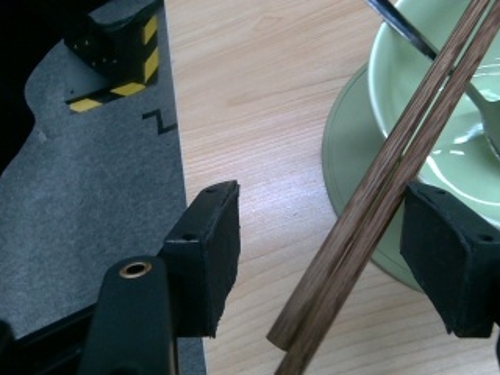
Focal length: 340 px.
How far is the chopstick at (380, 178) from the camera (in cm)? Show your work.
Physical size: about 1.1 cm
Edges: (368, 171), (402, 191)
Size in the image = sqrt((402 - 368)^2 + (191 - 171)^2) = 39 px
Distance from the camera = focal length * physical size / size in the image = 340 * 1.1 / 39 = 9.6 cm
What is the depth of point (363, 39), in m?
0.219
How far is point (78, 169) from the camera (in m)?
1.073
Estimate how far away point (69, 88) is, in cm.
118.2
